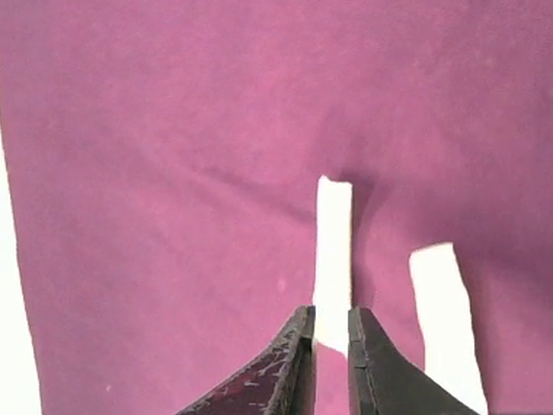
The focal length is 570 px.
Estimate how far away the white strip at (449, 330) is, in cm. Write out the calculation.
True size ≈ 1.7 cm
Edges: (423, 335), (472, 327)
Size in the image = sqrt((472 - 423)^2 + (335 - 327)^2) = 50 px
Depth = focal length * true size / size in the image = 570 * 1.7 / 50 = 19.4 cm
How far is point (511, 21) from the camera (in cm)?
15.0
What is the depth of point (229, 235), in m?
0.239
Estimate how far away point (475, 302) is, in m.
0.181
